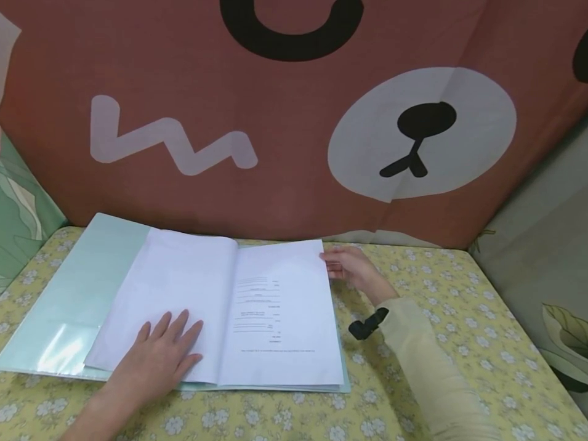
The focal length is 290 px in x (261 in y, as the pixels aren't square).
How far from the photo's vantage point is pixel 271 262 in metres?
0.599

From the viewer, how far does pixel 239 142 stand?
1.639 feet

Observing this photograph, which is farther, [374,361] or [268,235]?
[268,235]

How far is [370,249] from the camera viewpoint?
72.8cm

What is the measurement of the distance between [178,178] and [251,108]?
0.647 ft

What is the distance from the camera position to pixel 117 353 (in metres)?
0.403

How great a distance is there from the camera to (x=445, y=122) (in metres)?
0.540

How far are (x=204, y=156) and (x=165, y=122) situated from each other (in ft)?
0.278

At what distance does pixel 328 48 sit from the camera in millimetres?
415

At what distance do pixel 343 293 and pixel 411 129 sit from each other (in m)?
0.371

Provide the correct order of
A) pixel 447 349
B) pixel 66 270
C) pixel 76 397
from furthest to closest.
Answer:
pixel 447 349 > pixel 66 270 > pixel 76 397

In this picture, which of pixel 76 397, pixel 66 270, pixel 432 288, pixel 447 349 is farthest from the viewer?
pixel 432 288

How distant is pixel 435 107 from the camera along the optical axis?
51.4cm

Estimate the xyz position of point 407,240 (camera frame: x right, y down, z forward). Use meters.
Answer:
(0.279, 0.055, 0.746)

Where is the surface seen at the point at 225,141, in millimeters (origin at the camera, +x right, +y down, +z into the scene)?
(-119, -152, 495)

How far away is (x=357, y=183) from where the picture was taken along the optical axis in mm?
597

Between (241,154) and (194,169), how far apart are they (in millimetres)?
93

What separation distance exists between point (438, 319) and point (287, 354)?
12.67 inches

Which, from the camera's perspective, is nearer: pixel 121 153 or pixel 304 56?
pixel 304 56

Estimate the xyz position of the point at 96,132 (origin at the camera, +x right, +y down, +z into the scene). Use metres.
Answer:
(-0.330, -0.163, 0.461)

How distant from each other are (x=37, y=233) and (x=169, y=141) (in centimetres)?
38.7

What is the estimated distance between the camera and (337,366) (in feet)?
1.530
